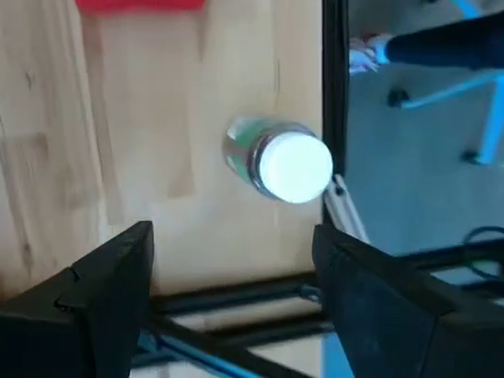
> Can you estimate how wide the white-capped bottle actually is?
6.2 centimetres
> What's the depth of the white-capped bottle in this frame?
26.3 centimetres
